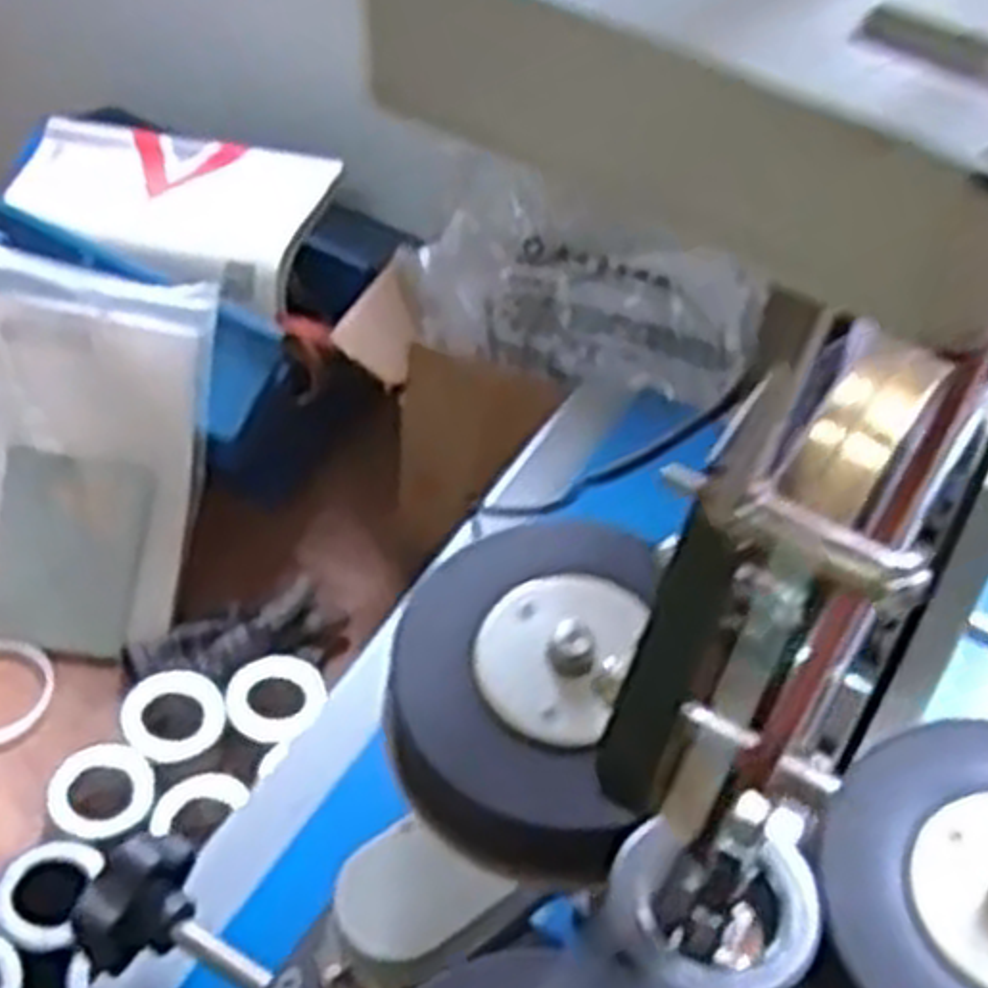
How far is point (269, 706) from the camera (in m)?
0.993
